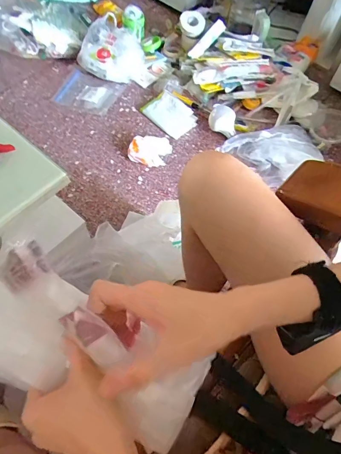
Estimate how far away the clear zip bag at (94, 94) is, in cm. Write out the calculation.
Edge pixels: (53, 100), (126, 85)
True span ~ 28.1 cm
Span in the image = sqrt((126 - 53)**2 + (100 - 85)**2) = 75 px
Focal length ~ 330 px
Distance from the camera = focal length * true span / span in the image = 330 * 28.1 / 75 = 123.6 cm
